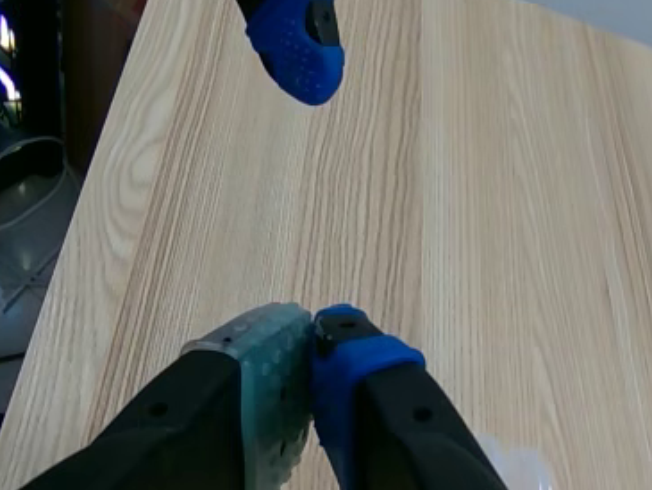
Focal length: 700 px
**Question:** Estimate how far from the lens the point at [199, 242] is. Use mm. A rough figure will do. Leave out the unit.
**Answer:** 407

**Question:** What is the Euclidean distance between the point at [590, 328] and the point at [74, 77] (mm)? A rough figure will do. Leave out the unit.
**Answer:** 1042

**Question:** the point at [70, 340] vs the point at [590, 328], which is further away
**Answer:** point at [590, 328]

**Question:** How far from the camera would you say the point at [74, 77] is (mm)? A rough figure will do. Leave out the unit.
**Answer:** 1234

